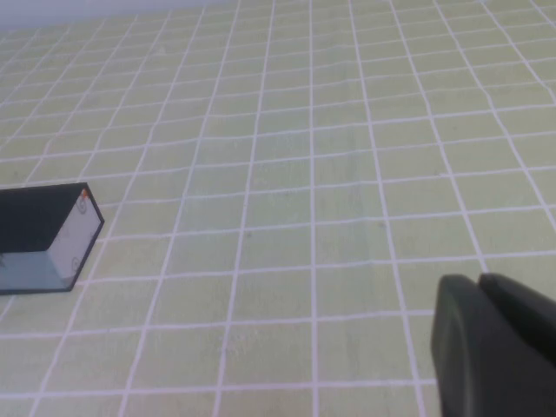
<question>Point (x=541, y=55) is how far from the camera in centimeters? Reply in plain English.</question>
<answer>It's roughly 49.2 centimetres from the lens.</answer>
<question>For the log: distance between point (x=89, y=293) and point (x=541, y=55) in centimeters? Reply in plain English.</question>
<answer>44.4 centimetres</answer>
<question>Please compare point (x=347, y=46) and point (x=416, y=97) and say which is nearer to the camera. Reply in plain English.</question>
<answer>Point (x=416, y=97), by the look of it.</answer>
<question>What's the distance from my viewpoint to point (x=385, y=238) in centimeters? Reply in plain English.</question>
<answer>Looks like 34.3 centimetres.</answer>
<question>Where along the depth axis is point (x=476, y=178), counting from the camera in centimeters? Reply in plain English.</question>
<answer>Depth: 37.4 centimetres.</answer>
